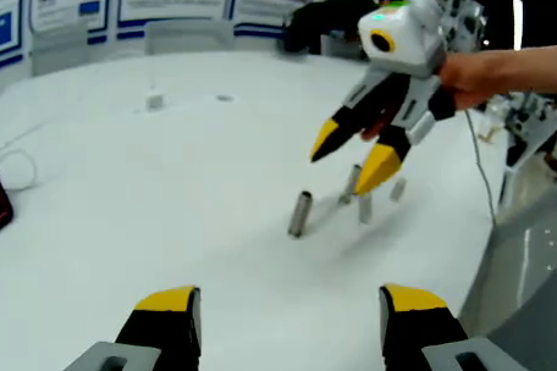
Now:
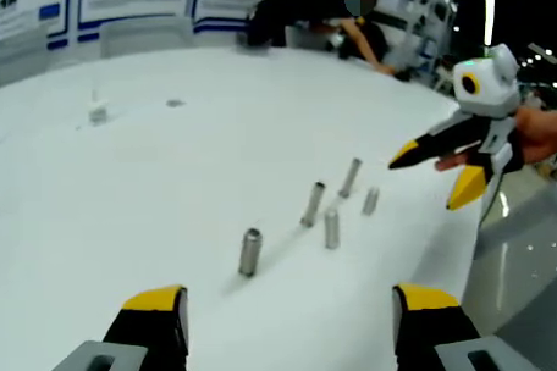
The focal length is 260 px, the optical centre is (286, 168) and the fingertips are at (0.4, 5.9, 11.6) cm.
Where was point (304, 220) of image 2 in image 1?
[343, 198]
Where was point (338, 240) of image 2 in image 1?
[371, 217]
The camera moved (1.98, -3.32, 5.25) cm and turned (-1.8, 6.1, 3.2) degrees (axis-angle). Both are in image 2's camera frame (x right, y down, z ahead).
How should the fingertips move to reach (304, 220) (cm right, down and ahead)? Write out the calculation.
In image 1: (343, 198)
Lens distortion: small
Without the rotation = (343, 198) rotated by (1.8, -6.1, -3.2) degrees = (316, 187)
Shift in y = 187 − 220 = -33 px
Pixels from centre = 187 − 168 = 19 px
Depth = (focal length × move down − pixels from centre × move ahead) ÷ shift = (260 × (-3.32) − 19 × 5.25) ÷ (-33) = (-863.2 − 99.75) ÷ (-33) = -962.95 ÷ (-33) = 29.2 cm
Right of the camera = (x − centre x) × depth ÷ focal length = (304 − 286) × 29.2 ÷ 260 = 2.0 cm
Down from the camera = (y − centre y) × depth ÷ focal length = (220 − 168) × 29.2 ÷ 260 = 5.8 cm
Offset = (right, down, depth) − fingertips = (2.0, 5.8, 29.2) − (0.4, 5.9, 11.6) = (1.6, -0.1, 17.6) cm
Between the fingers? no
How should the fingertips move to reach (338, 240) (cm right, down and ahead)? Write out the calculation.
In image 1: (371, 217)
Lens distortion: small
Without the rotation = (371, 217) rotated by (1.8, -6.1, -3.2) degrees = (343, 203)
Shift in y = 203 − 240 = -37 px
Pixels from centre = 203 − 168 = 35 px
Depth = (focal length × move down − pixels from centre × move ahead) ÷ shift = (260 × (-3.32) − 35 × 5.25) ÷ (-37) = (-863.2 − 183.75) ÷ (-37) = -1046.95 ÷ (-37) = 28.3 cm
Right of the camera ≈ 6.0 cm
Down from the camera ≈ 8.2 cm
Offset = (right, down, depth) − fingertips = (6.0, 8.2, 28.3) − (0.4, 5.9, 11.6) = (5.6, 2.3, 16.7) cm
Between the fingers? no
